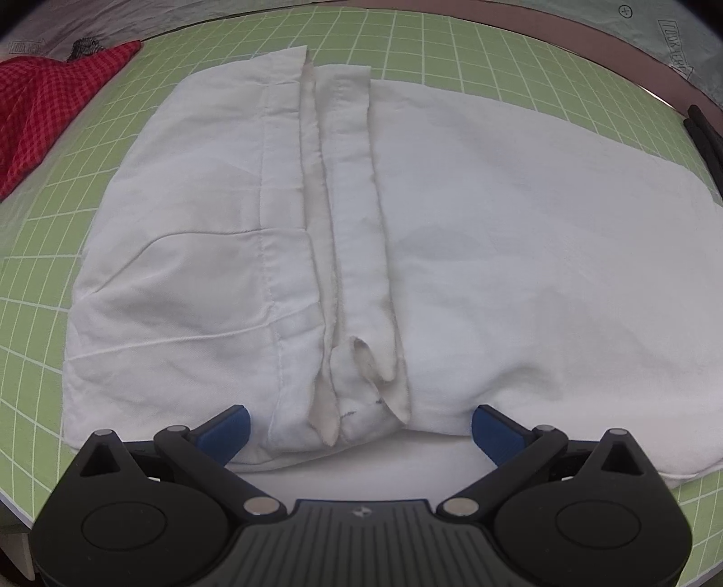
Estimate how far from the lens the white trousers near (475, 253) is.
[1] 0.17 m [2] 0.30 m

1

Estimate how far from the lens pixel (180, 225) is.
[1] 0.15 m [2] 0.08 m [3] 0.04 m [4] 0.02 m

1

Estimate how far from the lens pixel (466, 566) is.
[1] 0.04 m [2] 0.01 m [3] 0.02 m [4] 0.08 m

1

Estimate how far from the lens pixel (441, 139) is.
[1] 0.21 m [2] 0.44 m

1

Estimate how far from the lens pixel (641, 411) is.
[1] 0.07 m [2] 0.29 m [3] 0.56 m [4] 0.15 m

4

